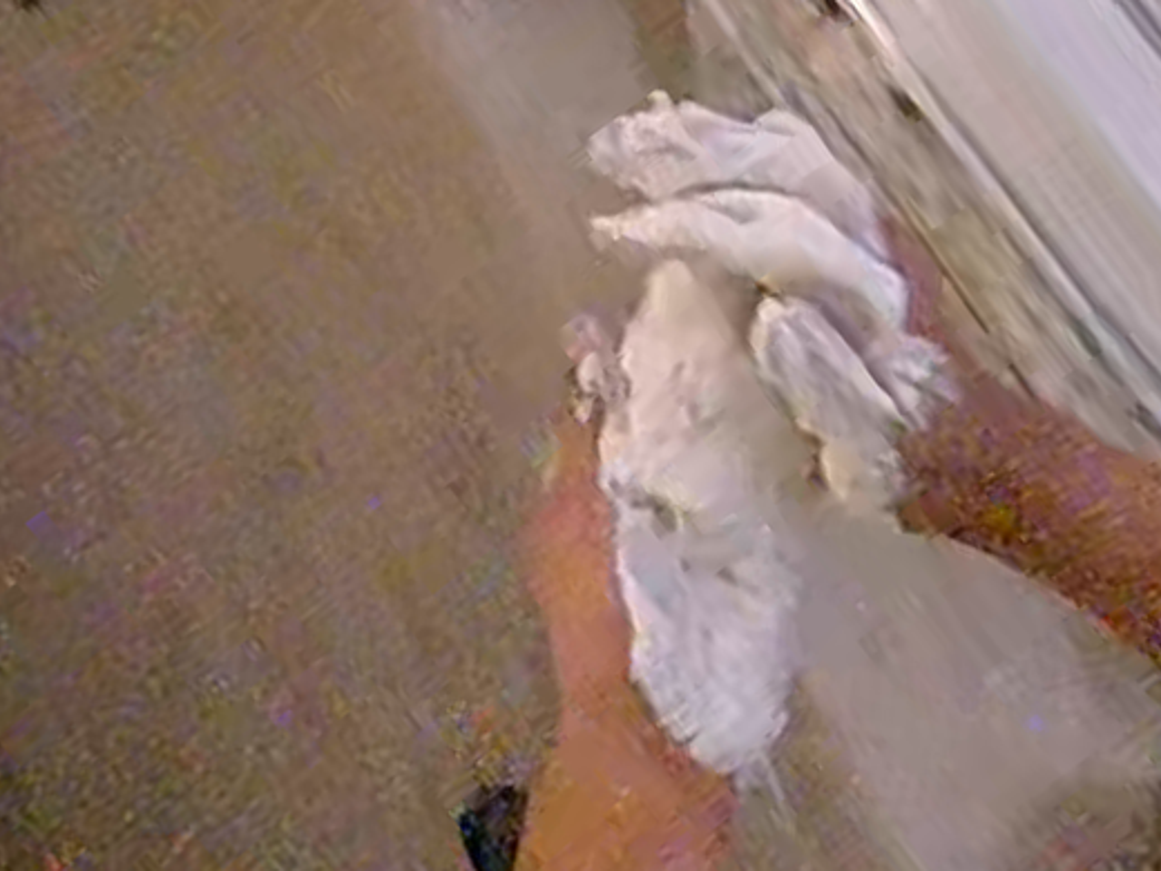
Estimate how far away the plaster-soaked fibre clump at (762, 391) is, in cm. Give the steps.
Edges: (616, 116), (754, 765)
Real size ≈ 18.6 cm
Size in pixels = √((754 - 616)² + (765 - 116)²) = 664 px
Focal length ≈ 1480 px
Depth = focal length · real size / size in pixels = 1480 · 18.6 / 664 = 41.5 cm
